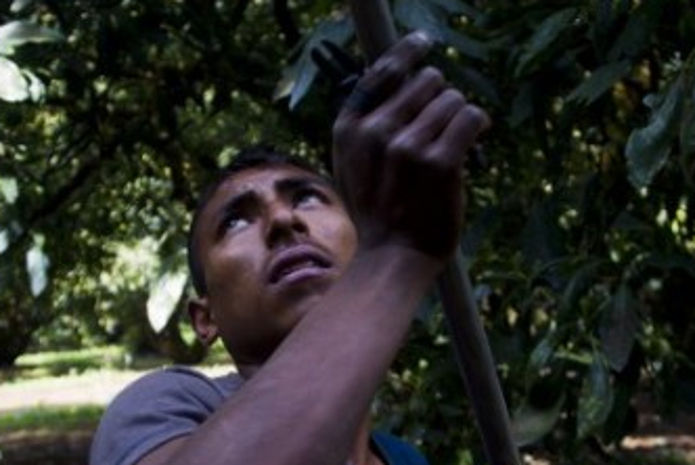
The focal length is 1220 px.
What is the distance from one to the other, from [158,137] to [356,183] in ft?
10.8

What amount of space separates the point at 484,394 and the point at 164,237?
2163 millimetres

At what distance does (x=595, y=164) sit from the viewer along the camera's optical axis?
3267 mm

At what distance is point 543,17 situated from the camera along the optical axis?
2.43m

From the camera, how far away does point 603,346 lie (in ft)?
6.84

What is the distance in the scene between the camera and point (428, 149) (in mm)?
1025

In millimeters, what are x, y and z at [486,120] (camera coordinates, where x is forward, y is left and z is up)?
(1071, -121, 97)

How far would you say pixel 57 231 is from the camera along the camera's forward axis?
403 cm

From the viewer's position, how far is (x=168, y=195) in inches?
190

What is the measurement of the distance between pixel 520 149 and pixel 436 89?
2.33m

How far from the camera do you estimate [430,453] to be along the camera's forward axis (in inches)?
112

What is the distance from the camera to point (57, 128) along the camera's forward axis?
4.76 m

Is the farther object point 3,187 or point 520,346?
point 3,187

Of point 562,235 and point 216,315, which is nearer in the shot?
point 216,315

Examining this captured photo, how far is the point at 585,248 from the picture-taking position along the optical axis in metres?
2.47

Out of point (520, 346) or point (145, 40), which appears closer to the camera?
point (520, 346)

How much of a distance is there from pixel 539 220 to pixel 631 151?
0.82m

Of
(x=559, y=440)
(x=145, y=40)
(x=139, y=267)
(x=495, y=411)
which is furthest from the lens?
(x=139, y=267)

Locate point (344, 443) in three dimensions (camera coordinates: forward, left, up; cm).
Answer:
(96, 0, -17)

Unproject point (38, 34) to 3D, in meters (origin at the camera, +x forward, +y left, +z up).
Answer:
(2.93, 0.74, 0.47)

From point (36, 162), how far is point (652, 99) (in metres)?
2.86

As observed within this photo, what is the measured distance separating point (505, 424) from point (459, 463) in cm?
153

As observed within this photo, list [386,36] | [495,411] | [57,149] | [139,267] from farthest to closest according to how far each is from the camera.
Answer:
1. [139,267]
2. [57,149]
3. [495,411]
4. [386,36]
